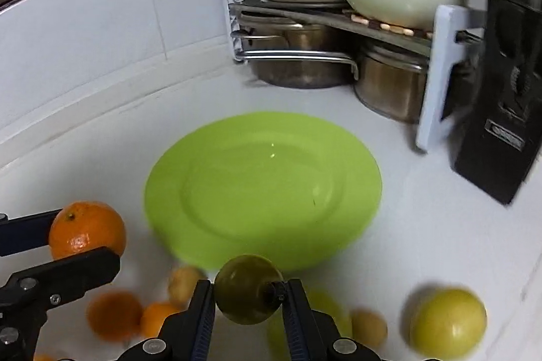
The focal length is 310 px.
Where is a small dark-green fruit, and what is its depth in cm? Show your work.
Position in the image: (249, 295)
Edge pixels: (242, 325), (252, 254)
Apparent size = √((252 − 242)² + (325 − 254)²) = 72 px
Physical size ≈ 2.8 cm
Depth = focal length × physical size / apparent size = 310 × 2.8 / 72 = 12.1 cm
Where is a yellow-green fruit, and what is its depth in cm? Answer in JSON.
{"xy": [449, 322], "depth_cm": 13.9}
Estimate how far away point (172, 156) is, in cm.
32.0
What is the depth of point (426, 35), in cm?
24.4
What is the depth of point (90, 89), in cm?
44.6
